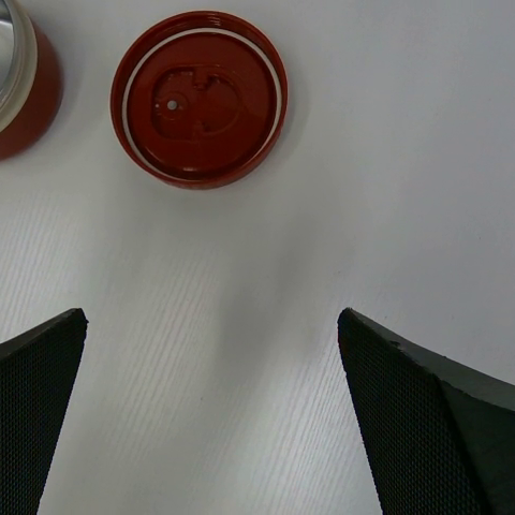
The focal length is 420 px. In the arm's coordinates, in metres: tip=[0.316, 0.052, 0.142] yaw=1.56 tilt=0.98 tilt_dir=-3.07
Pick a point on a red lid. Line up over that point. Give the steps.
Red lid: at (201, 86)
Where the gripper would land: (235, 312)
Error right in the image ~ -0.023 m
Error up in the image ~ 0.152 m
Image right, in the arm's axes = (cos(yaw), sin(yaw)) = (cos(1.56), sin(1.56)) = (0.011, 1.000)
Image up, in the arm's axes = (-sin(yaw), cos(yaw)) = (-1.000, 0.011)
Move = error right * image right + error up * image up = -0.023 * (0.011, 1.000) + 0.152 * (-1.000, 0.011) = (-0.152, -0.021) m
New position = tip + move = (0.316, 0.052) + (-0.152, -0.021) = (0.164, 0.031) m
Length of the move = sqrt((-0.152)**2 + (-0.021)**2) = 0.153 m
Already lined up (within 0.02 m)? 0.153 >= 0.02, so no
